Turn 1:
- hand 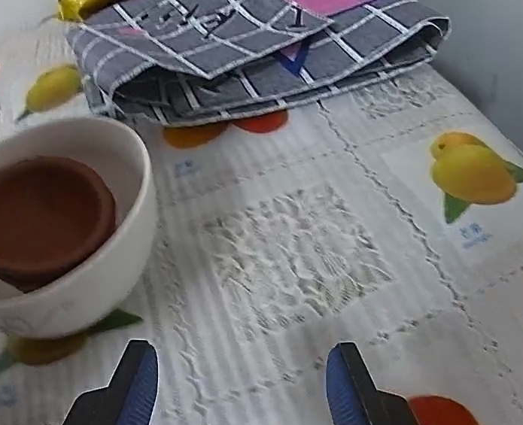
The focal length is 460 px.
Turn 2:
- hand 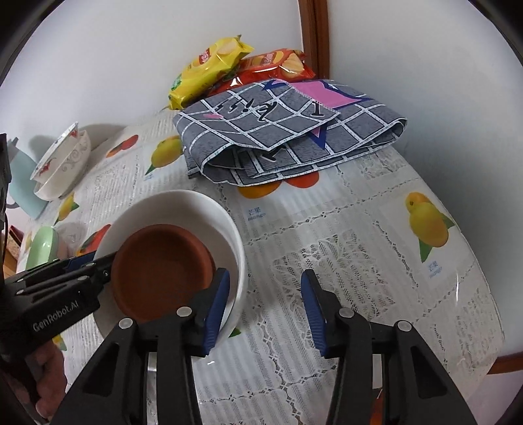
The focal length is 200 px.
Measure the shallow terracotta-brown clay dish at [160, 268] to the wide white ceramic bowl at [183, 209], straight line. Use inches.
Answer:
1.8 inches
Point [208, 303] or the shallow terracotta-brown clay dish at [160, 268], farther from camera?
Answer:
The shallow terracotta-brown clay dish at [160, 268]
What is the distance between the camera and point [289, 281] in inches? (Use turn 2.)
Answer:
5.9 inches
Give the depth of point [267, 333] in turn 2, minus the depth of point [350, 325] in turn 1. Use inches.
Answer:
-2.6 inches
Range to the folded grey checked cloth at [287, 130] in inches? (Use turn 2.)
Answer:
7.7 inches
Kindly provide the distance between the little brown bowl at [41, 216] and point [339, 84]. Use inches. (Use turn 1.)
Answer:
8.2 inches
